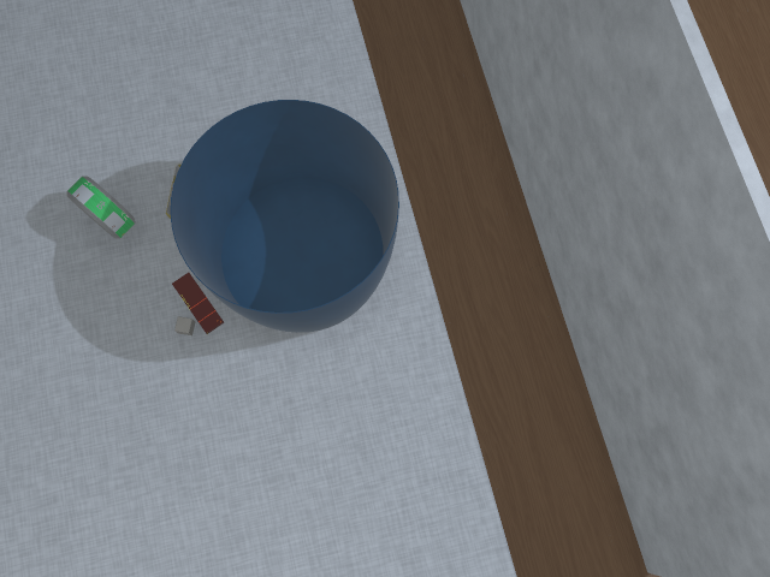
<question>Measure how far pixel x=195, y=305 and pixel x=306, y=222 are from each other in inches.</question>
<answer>7.0 inches.</answer>
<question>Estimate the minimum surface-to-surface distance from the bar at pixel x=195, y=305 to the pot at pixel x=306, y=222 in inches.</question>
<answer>1.0 inches.</answer>
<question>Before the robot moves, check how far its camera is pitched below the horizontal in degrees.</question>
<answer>75°.</answer>
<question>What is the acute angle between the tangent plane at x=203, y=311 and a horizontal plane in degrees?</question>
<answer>0°.</answer>
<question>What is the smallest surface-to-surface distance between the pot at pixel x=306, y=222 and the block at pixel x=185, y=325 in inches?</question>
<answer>2.0 inches.</answer>
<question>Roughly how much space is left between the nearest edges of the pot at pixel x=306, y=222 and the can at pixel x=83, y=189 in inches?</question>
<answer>3.8 inches.</answer>
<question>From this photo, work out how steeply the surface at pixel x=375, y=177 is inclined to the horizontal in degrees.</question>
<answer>85°.</answer>
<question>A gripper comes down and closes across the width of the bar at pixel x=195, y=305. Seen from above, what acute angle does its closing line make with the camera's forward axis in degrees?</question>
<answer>54°.</answer>
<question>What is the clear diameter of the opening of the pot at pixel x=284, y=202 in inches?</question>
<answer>9.6 inches.</answer>
